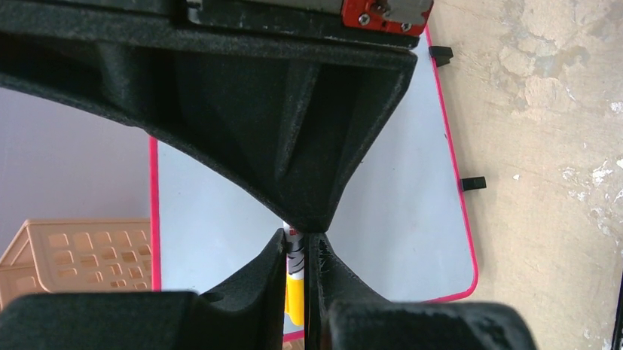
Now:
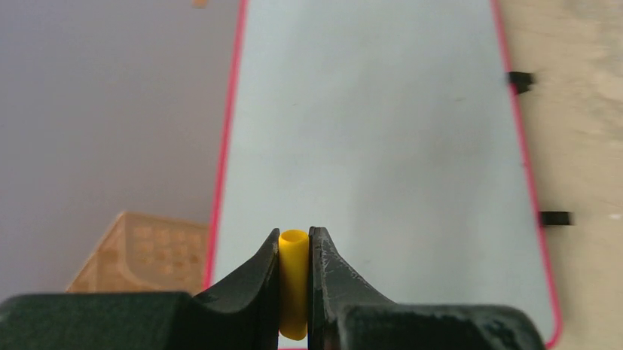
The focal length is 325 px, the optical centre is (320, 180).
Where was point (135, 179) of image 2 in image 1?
[29, 171]
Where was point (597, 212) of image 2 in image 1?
[503, 174]
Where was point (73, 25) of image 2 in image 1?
out of view
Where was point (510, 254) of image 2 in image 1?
[438, 219]
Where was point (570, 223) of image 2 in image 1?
[484, 186]
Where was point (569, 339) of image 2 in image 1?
[482, 281]
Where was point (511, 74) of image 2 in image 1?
[433, 47]
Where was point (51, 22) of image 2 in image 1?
out of view
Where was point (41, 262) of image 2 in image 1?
out of view
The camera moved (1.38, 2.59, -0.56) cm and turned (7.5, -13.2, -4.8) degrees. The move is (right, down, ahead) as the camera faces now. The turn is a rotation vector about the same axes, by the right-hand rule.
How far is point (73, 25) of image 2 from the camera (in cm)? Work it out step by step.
Match in image 1: out of view, so can't triangulate
Depth ≈ 49.1 cm
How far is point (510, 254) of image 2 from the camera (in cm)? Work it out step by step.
Match in image 1: (438, 219)
Lens distortion: small
Corrected for the turn = (438, 219) rotated by (-7.5, 13.2, 4.8) degrees = (531, 286)
Disparity in y = 286 - 254 = 32 px
Pixels from centre = 286 - 180 = 106 px
Depth = (focal length * move down - pixels from centre * move ahead) / disparity = (325 * 2.59 - 106 * (-0.56)) / 32 = (841.75 - (-59.36)) / 32 = 901.11 / 32 = 28.2 cm
